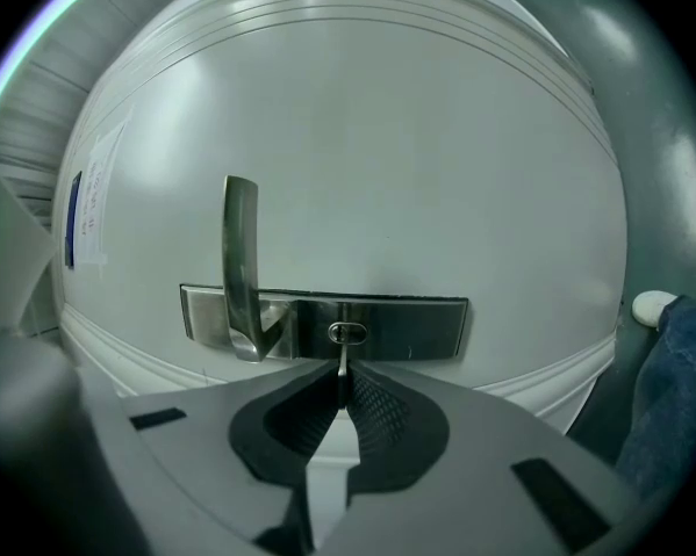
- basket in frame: false
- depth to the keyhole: 15.6 centimetres
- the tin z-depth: no tin in view
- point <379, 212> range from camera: 15.6 centimetres
